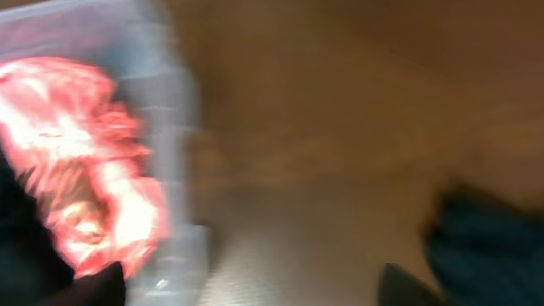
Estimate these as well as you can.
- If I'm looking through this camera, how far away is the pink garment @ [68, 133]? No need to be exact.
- roughly 12 in
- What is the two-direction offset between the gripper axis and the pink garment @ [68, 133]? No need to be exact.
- left by 7 in, down by 1 in
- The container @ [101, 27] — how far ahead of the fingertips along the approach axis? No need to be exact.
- roughly 13 in
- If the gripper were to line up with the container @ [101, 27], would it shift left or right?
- left
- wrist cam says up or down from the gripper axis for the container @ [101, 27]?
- up
